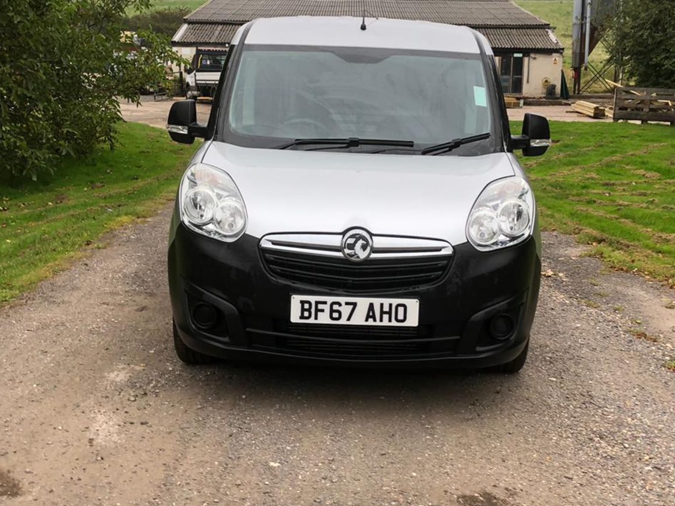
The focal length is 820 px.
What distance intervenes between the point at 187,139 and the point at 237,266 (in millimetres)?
2078

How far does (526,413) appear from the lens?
4.48 metres

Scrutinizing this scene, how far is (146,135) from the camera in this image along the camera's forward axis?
24.0 meters

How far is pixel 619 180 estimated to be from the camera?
1559 centimetres

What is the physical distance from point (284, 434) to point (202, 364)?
106 centimetres

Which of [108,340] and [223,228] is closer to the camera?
[223,228]

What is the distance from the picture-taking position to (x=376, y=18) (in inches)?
253

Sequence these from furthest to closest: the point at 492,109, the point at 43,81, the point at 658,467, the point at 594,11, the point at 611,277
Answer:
the point at 594,11 > the point at 43,81 > the point at 611,277 > the point at 492,109 > the point at 658,467

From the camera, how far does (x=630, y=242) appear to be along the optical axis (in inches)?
377

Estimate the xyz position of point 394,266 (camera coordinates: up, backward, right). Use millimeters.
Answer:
(-68, -4094, 283)

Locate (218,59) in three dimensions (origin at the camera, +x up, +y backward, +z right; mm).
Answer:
(9718, -41770, -5972)

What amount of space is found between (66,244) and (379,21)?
459 cm

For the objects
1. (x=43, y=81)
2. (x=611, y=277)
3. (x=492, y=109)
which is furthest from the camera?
(x=43, y=81)

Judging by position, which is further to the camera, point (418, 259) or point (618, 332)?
point (618, 332)

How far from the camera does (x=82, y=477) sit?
3.65 m

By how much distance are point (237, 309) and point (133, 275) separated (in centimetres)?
352

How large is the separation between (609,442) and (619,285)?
12.2ft

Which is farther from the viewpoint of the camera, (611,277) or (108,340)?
(611,277)

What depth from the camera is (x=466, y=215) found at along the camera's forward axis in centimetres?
426

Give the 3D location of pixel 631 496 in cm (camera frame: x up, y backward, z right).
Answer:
(-108, -359, 130)

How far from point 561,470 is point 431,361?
0.83 metres

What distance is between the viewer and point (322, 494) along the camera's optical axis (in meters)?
3.55

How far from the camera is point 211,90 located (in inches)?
1578
